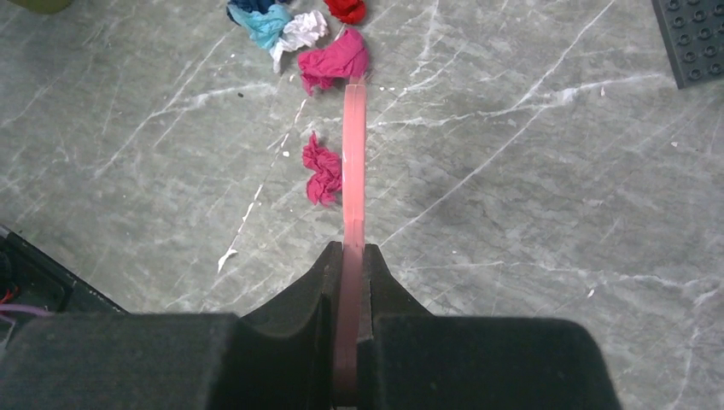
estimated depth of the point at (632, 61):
34 cm
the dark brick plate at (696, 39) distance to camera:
32 cm
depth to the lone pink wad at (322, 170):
37 cm
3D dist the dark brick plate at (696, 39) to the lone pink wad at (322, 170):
35 cm
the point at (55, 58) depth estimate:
45 cm
